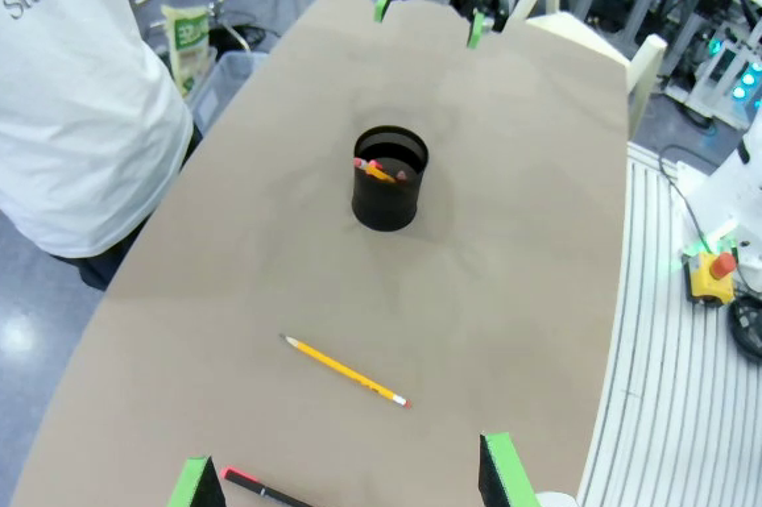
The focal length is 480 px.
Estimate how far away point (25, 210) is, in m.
0.586
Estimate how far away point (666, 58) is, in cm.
184.8
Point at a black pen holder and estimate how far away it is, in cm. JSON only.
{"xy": [382, 203], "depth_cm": 52.4}
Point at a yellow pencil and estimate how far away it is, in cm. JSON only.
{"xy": [301, 346], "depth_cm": 51.9}
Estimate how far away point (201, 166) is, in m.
0.615
